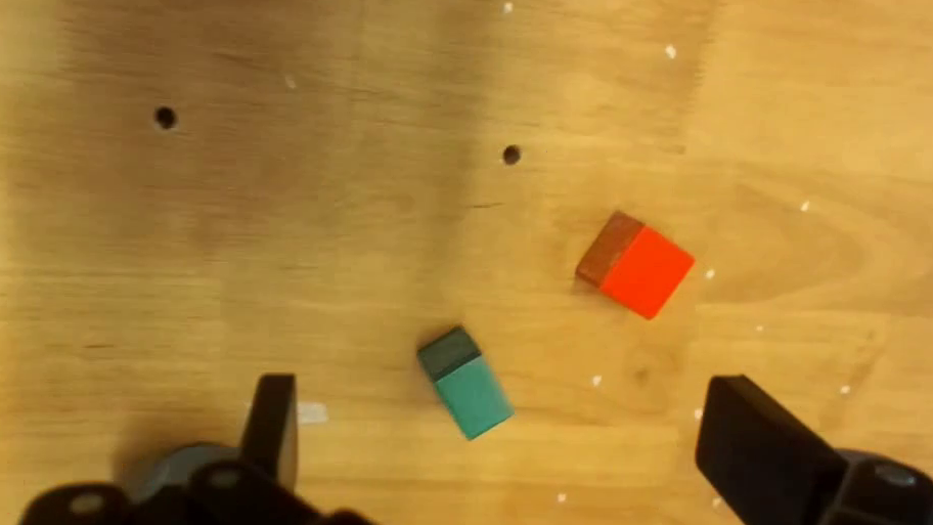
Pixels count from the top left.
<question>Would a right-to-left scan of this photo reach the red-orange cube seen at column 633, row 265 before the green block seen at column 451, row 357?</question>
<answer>yes</answer>
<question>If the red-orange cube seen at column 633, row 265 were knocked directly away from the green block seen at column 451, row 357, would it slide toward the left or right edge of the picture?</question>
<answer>right</answer>
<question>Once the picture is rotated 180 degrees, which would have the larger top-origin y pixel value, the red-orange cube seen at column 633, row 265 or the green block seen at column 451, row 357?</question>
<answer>the red-orange cube</answer>
